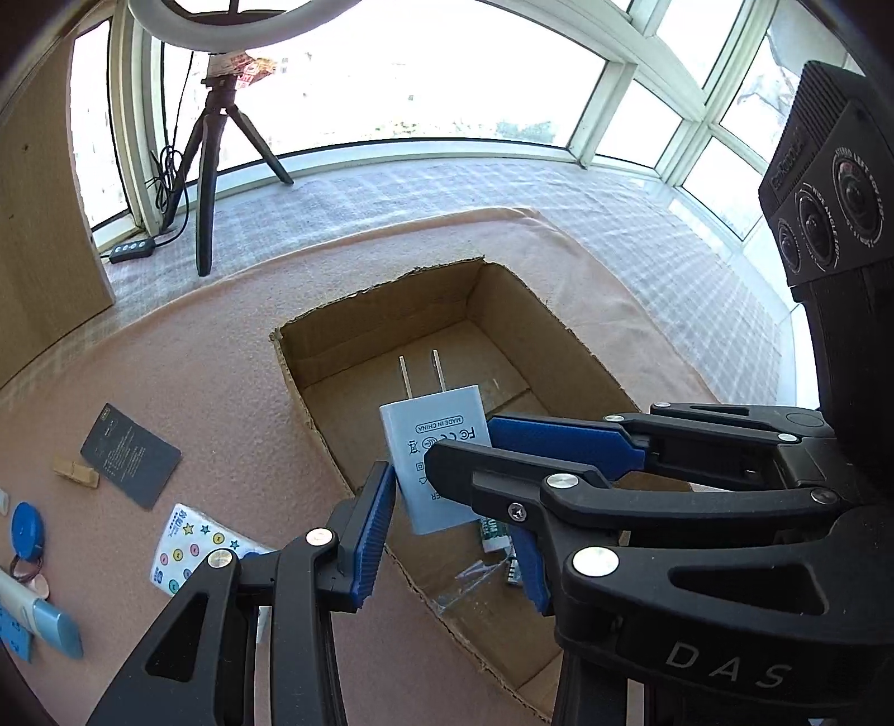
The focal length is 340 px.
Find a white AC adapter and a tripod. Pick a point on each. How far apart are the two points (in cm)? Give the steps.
White AC adapter: at (451, 414), depth ~ 11.6 cm
Tripod: at (209, 139), depth ~ 19.8 cm
Difference in the image plane ~ 32.0 cm
Depth difference = 19.8 - 11.6 = 8.2 cm
Straight-line distance = sqrt(difference in the image plane**2 + depth difference**2) = sqrt(32.0**2 + 8.2**2) = 33.0 cm
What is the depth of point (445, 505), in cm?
10.8
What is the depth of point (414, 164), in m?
0.465
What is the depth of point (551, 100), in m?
0.543
